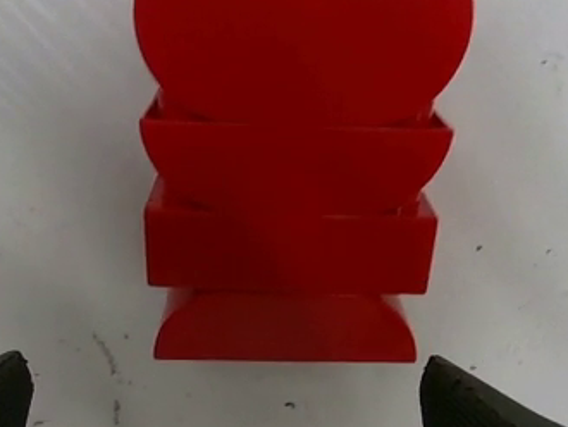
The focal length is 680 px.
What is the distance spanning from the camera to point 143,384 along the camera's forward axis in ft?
0.657

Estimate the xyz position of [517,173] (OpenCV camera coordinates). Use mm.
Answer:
(59, -10, 177)

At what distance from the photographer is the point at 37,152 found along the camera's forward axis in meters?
0.170

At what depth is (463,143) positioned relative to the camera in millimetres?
174

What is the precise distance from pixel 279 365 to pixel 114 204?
0.224 feet

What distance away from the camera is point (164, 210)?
5.65 inches

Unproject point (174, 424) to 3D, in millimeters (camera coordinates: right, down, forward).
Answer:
(-35, 67, 207)

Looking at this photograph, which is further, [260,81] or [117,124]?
[117,124]

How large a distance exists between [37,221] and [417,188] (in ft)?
0.328

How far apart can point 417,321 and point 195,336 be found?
0.070m

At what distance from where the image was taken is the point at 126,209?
0.177 meters

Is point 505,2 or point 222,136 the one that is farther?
point 505,2

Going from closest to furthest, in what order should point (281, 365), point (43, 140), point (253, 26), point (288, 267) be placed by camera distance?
point (253, 26) < point (288, 267) < point (43, 140) < point (281, 365)

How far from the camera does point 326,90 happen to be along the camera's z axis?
0.438ft

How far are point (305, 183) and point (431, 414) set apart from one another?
0.180 ft

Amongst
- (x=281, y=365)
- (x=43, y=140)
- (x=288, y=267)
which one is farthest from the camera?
(x=281, y=365)

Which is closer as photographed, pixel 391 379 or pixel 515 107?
pixel 515 107

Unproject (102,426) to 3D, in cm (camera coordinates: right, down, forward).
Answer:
(-5.8, 6.8, 20.6)

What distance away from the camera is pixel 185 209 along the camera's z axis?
0.471ft

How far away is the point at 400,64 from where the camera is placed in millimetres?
133

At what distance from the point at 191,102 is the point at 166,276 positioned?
0.129 ft

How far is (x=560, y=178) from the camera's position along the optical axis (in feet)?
0.585

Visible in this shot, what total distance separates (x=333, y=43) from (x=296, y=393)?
11.3 cm
